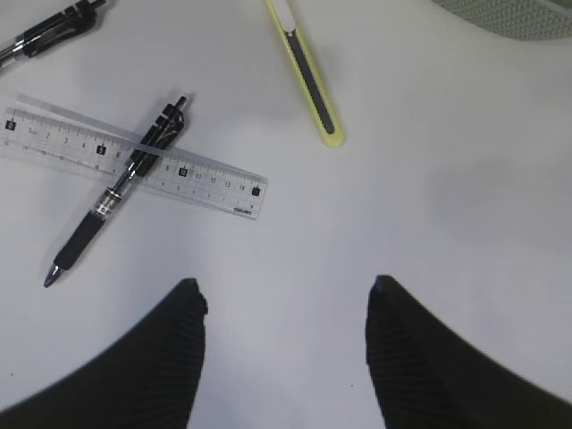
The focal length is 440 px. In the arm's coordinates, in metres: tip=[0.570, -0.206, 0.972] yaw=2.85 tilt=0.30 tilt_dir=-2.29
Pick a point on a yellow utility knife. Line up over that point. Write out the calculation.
Yellow utility knife: pixel (305, 66)
Going straight down, the gripper lands at: (244, 195)
Gap right in the picture ≈ 0.042 m
Gap up in the picture ≈ 0.086 m
Picture right, in the arm's axes = (cos(yaw), sin(yaw)) = (cos(2.85), sin(2.85)) = (-0.958, 0.287)
Picture up, in the arm's axes = (-sin(yaw), cos(yaw)) = (-0.287, -0.958)
Move = gap right × picture right + gap up × picture up = 0.042 × (-0.958, 0.287) + 0.086 × (-0.287, -0.958) = (-0.065, -0.070) m
Target = tip + move = (0.570, -0.206) + (-0.065, -0.070) = (0.505, -0.276) m
Distance to move = √((-0.065)² + (-0.070)²) = 0.096 m
Lined up before moving (within 0.02 m)? 0.096 ≥ 0.02, so no
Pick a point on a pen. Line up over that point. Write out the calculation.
Pen: pixel (78, 18)
Going straight down, the gripper lands at: (244, 195)
Gap right in the picture ≈ -0.098 m
Gap up in the picture ≈ 0.111 m
Picture right, in the arm's axes = (cos(yaw), sin(yaw)) = (cos(2.85), sin(2.85)) = (-0.958, 0.287)
Picture up, in the arm's axes = (-sin(yaw), cos(yaw)) = (-0.287, -0.958)
Move = gap right × picture right + gap up × picture up = -0.098 × (-0.958, 0.287) + 0.111 × (-0.287, -0.958) = (0.062, -0.134) m
Target = tip + move = (0.570, -0.206) + (0.062, -0.134) = (0.632, -0.340) m
Distance to move = √(0.062² + (-0.134)²) = 0.148 m
Lined up before moving (within 0.02 m)? 0.148 ≥ 0.02, so no
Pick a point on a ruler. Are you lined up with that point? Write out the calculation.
Ruler: pixel (37, 138)
Going straight down, the gripper lands at: (244, 195)
Gap right in the picture ≈ -0.121 m
Gap up in the picture ≈ 0.039 m
Picture right, in the arm's axes = (cos(yaw), sin(yaw)) = (cos(2.85), sin(2.85)) = (-0.958, 0.287)
Picture up, in the arm's axes = (-sin(yaw), cos(yaw)) = (-0.287, -0.958)
Move = gap right × picture right + gap up × picture up = -0.121 × (-0.958, 0.287) + 0.039 × (-0.287, -0.958) = (0.105, -0.072) m
Target = tip + move = (0.570, -0.206) + (0.105, -0.072) = (0.675, -0.278) m
Distance to move = √(0.105² + (-0.072)²) = 0.127 m
Lined up (within 0.02 m)? 0.127 ≥ 0.02, so no
